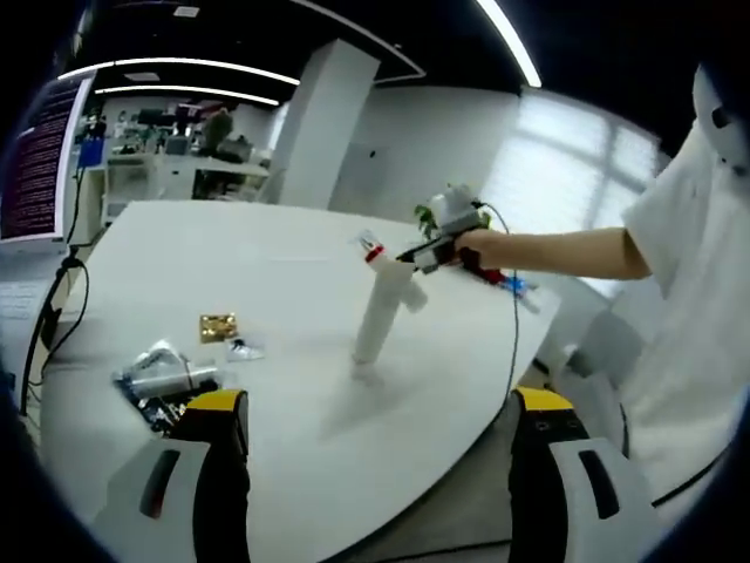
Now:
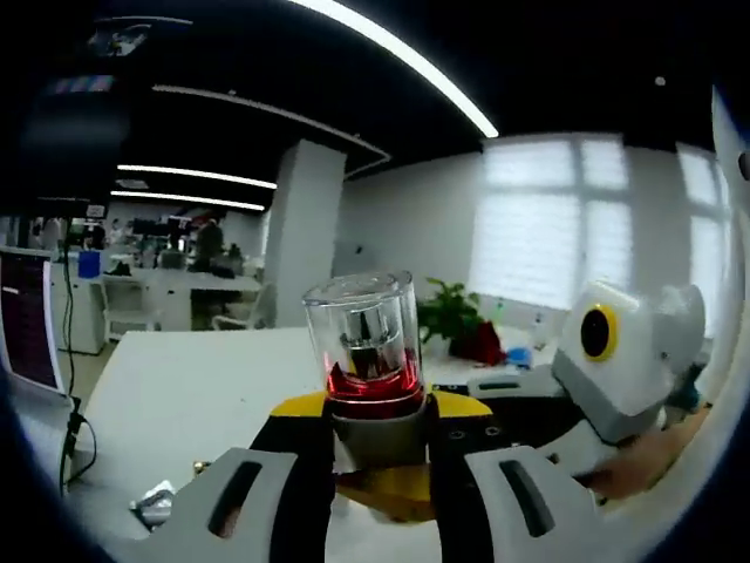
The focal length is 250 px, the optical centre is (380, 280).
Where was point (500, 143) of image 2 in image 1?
[540, 94]
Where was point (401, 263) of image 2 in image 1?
[413, 174]
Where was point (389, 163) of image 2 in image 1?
[422, 80]
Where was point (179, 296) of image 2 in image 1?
[183, 176]
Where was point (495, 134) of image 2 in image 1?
[537, 84]
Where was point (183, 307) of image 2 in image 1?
[186, 188]
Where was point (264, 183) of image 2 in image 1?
[286, 78]
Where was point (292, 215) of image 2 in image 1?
[313, 108]
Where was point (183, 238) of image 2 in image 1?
[190, 126]
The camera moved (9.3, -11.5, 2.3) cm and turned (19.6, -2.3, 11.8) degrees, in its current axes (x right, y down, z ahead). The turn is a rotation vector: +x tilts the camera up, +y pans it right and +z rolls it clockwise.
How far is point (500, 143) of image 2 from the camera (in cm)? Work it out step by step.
Match in image 1: (540, 94)
Lens distortion: too large to triangulate
Depth by eye ≈ 227.7 cm
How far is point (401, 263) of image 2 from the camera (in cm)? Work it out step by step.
Match in image 1: (413, 174)
Lens distortion: small
Corrected for the turn = (413, 174) rotated by (-19.6, 2.3, -11.8) degrees = (408, 259)
Parallax in x = 408 - 401 = 7 px, too small to triangulate
Depth by eye ≈ 324.6 cm
